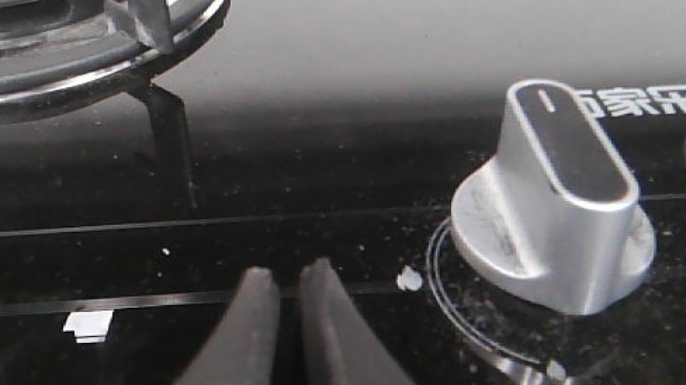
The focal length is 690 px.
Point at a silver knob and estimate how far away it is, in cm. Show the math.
Location: (548, 221)
Endpoints: (518, 295), (602, 131)
Size in pixels = √((602 - 518)² + (295 - 131)²) = 184 px
Actual size ≈ 3.8 cm
Depth = focal length × actual size / size in pixels = 690 × 3.8 / 184 = 14.2 cm
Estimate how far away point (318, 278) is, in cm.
9.6
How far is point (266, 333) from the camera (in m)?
0.085
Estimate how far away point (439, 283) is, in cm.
16.3
